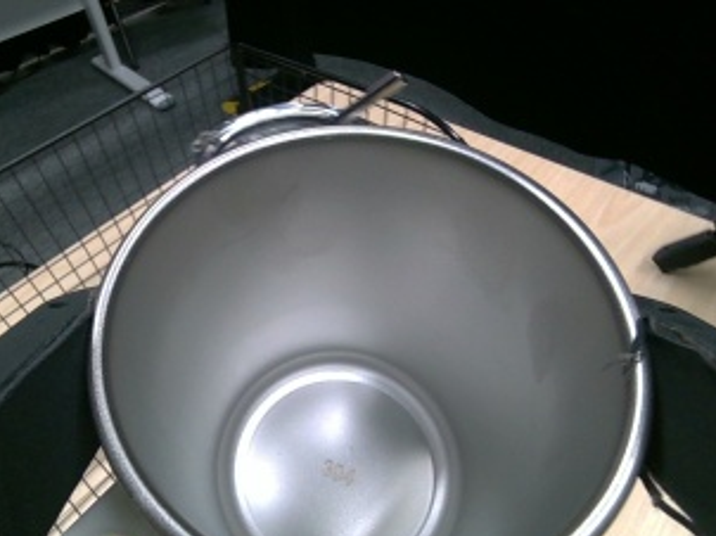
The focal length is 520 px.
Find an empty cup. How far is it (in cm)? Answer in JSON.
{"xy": [363, 295], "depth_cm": 12.0}
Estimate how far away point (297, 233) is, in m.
0.111
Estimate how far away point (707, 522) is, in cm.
6.8
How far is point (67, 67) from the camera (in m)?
2.031
